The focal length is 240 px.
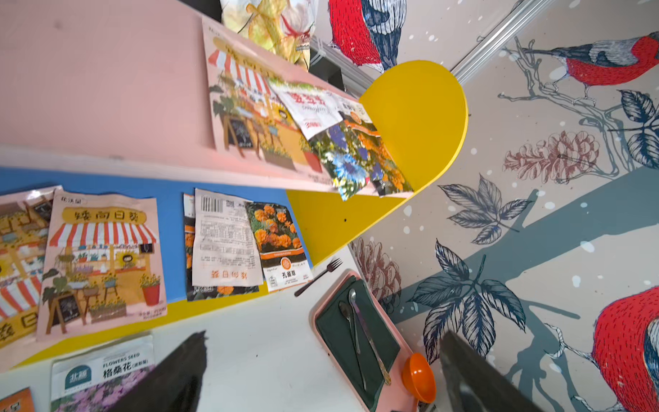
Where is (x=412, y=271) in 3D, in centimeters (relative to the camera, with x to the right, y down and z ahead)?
(27.4, 20.3, 81.5)

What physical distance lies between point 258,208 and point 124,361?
307 millimetres

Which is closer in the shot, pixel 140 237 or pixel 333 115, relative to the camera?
pixel 333 115

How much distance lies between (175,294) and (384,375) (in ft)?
1.97

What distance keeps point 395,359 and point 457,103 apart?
69.3cm

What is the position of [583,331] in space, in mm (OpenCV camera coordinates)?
(561, 260, 552)

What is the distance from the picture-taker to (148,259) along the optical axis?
33.2 cm

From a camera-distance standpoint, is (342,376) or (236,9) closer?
(236,9)

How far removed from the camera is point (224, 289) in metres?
0.38

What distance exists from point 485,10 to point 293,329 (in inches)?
33.58

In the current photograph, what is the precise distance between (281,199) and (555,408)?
78.7 centimetres

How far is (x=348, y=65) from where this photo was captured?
1.674 feet

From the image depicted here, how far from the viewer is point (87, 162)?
11.5 cm

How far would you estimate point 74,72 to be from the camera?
12.9 cm

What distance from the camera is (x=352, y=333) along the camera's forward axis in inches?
26.91

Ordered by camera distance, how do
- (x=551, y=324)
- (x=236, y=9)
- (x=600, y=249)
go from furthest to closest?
(x=551, y=324), (x=600, y=249), (x=236, y=9)

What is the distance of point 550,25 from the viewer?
589mm

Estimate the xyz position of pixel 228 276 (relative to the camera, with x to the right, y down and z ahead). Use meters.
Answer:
(-0.162, 0.105, 0.385)

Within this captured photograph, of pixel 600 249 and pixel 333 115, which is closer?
pixel 333 115

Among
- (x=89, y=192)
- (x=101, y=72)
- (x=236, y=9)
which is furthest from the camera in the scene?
(x=89, y=192)

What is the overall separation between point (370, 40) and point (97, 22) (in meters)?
0.52

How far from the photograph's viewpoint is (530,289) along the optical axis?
24.12 inches

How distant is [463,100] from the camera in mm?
336
